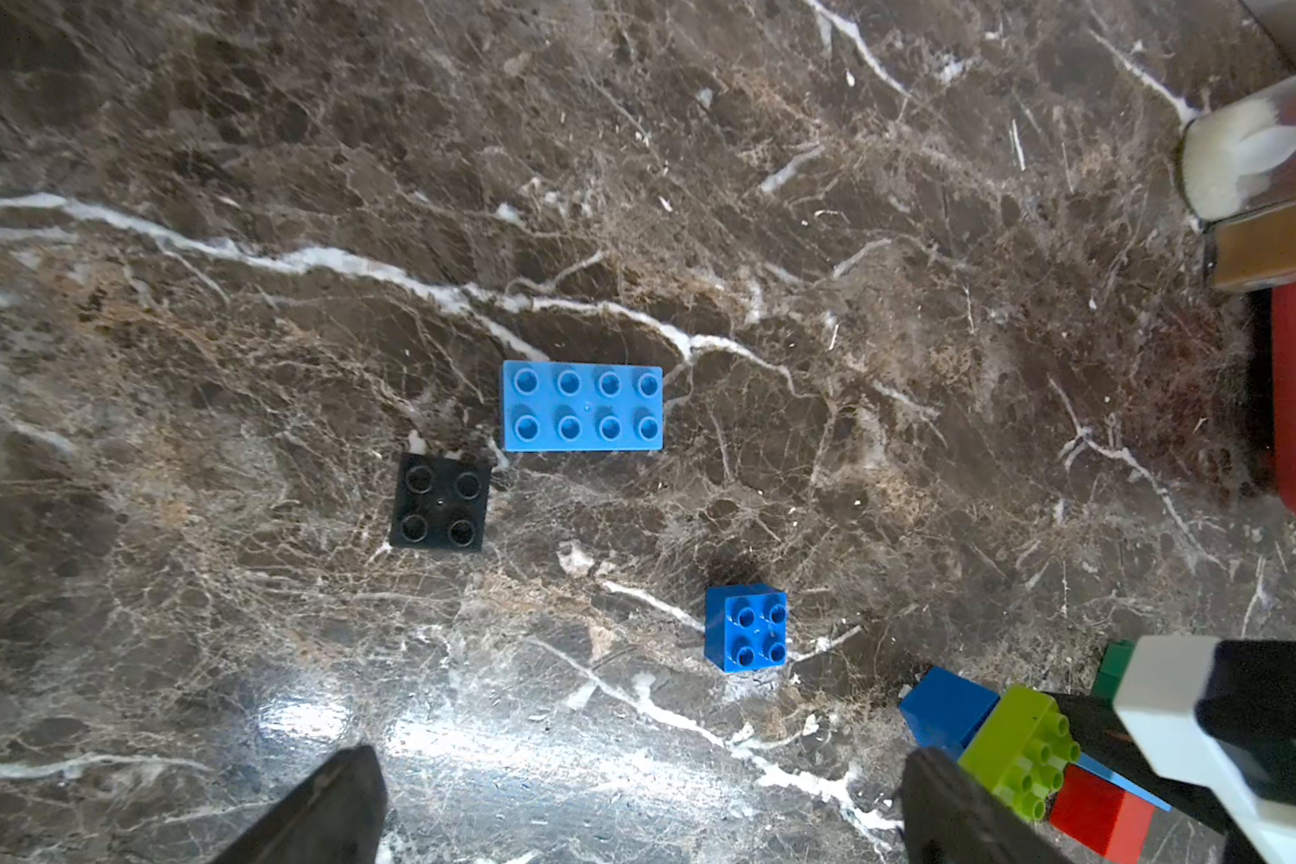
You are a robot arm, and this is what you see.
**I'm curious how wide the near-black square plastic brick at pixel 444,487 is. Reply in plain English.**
The span of the near-black square plastic brick at pixel 444,487 from edge to edge is 3.1 cm.

